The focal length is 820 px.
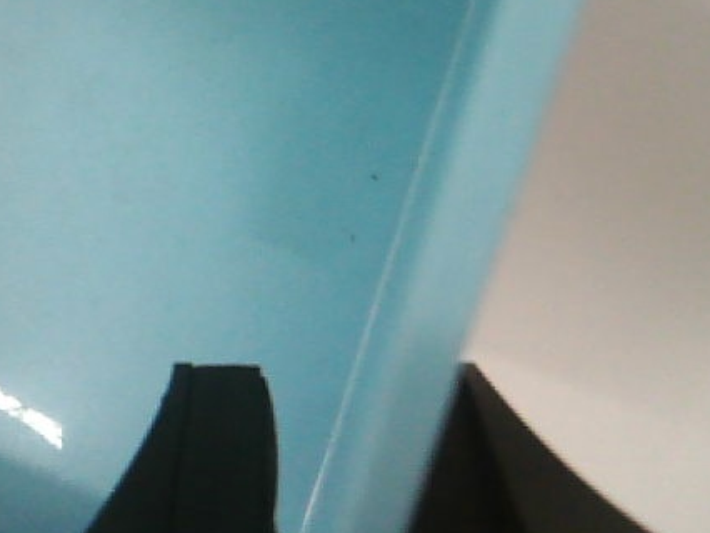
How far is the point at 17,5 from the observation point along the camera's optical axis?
0.176m

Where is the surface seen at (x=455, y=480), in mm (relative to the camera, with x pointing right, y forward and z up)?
(10, 89, -22)

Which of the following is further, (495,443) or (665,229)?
(665,229)

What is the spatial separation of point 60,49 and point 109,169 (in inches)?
1.13

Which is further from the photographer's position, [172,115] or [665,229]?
[665,229]

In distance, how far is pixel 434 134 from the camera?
0.179 meters

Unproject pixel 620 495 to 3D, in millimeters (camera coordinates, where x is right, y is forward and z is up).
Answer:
(71, 230, -61)

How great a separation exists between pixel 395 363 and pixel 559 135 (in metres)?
0.077

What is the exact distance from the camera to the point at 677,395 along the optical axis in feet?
0.733

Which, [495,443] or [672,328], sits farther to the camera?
[672,328]

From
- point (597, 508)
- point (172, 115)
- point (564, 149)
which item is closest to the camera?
point (597, 508)

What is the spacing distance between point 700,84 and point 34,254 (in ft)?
0.541

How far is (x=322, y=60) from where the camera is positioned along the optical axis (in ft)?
0.580

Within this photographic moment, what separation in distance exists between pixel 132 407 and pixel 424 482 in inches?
4.68

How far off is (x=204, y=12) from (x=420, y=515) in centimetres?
12.6

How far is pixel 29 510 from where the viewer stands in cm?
20.0

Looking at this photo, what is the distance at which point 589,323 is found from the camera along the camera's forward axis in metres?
0.220

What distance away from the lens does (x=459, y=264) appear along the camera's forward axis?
197 mm

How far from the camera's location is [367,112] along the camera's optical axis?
0.179m

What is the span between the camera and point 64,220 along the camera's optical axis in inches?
7.37

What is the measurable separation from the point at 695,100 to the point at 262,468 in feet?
0.530

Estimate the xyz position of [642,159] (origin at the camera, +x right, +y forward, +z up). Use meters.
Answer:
(0.072, 0.208, 0.027)

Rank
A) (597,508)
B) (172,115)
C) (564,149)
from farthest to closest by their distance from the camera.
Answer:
(564,149)
(172,115)
(597,508)
